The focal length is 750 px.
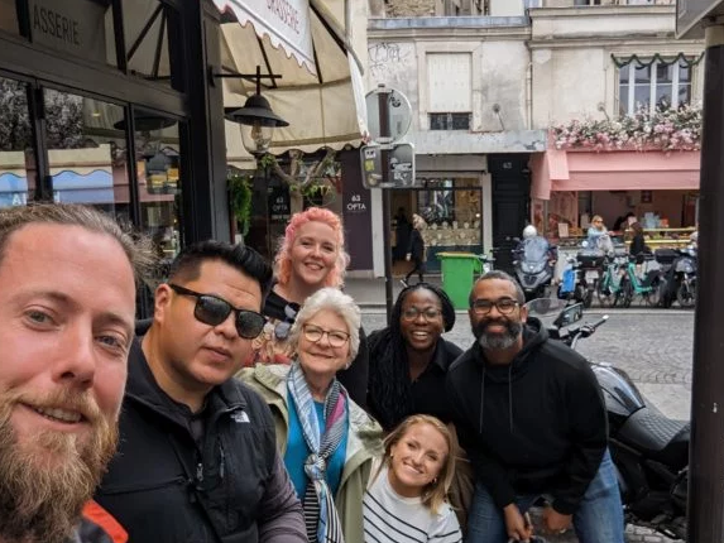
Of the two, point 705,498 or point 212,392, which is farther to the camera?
point 705,498

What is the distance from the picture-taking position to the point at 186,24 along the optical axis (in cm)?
538

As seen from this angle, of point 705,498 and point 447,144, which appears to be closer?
point 705,498

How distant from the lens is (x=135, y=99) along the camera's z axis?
182 inches

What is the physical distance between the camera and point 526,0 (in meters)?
59.1

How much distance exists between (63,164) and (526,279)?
39.1 feet

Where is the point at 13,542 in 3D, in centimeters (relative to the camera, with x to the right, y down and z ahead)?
(-51, 40, 113)

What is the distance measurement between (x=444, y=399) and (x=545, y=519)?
0.65 meters

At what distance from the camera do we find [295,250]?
11.2 ft

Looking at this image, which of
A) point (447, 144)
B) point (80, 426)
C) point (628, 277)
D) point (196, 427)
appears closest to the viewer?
point (80, 426)

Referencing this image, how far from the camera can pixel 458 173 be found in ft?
73.4

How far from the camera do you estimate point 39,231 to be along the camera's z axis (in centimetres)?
126

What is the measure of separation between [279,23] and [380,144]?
286 centimetres

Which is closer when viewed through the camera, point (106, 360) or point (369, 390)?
point (106, 360)

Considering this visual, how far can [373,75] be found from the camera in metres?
22.1

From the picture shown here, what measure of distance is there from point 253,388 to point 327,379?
0.39m

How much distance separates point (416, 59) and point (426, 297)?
19.5 m

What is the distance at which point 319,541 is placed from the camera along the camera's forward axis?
257cm

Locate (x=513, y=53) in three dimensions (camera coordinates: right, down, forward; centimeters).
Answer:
(426, -601, 2141)

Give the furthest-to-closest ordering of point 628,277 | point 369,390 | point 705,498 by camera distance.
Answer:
point 628,277 → point 369,390 → point 705,498

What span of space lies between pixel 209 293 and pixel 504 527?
1706 mm

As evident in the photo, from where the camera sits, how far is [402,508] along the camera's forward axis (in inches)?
107

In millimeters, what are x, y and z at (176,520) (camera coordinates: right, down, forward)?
(-430, 582, 1752)
